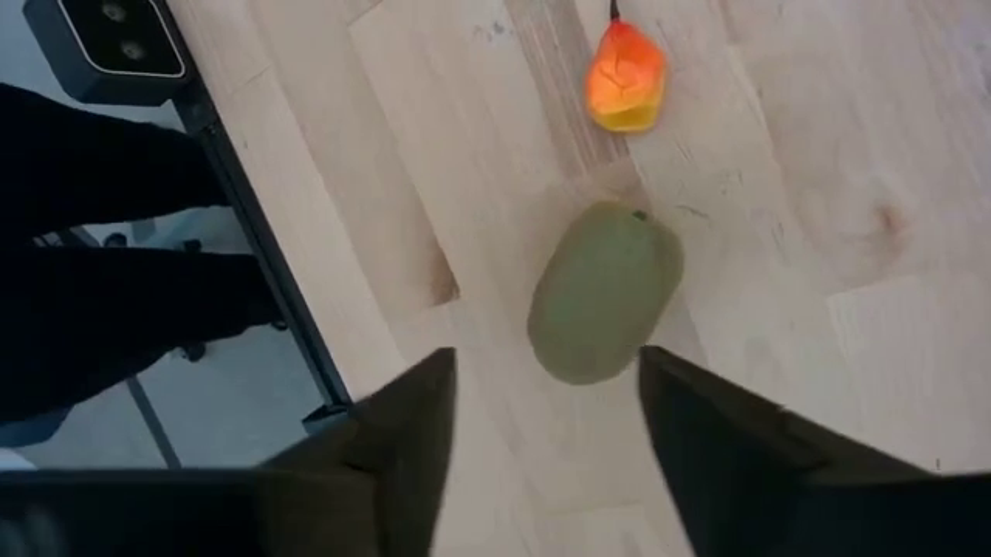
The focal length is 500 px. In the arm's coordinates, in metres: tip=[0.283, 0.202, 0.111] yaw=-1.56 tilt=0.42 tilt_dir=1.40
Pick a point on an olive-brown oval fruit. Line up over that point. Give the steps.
Olive-brown oval fruit: pixel (610, 279)
Going straight down, the gripper lands at: (605, 290)
Offset right in the image: about 0.000 m
Offset up in the image: about 0.003 m
Image right, in the arm's axes = (cos(yaw), sin(yaw)) = (cos(-1.56), sin(-1.56)) = (0.011, -1.000)
Image up, in the arm's axes = (-sin(yaw), cos(yaw)) = (1.000, 0.011)
Move = offset right * image right + offset up * image up = 0.000 * (0.011, -1.000) + 0.003 * (1.000, 0.011) = (0.003, 0.000) m
Target = tip + move = (0.283, 0.202) + (0.003, 0.000) = (0.286, 0.202) m
Length of the move = sqrt(0.003^2 + 0.000^2) = 0.003 m
Lined up already (within 0.02 m)? 0.003 < 0.02, so yes
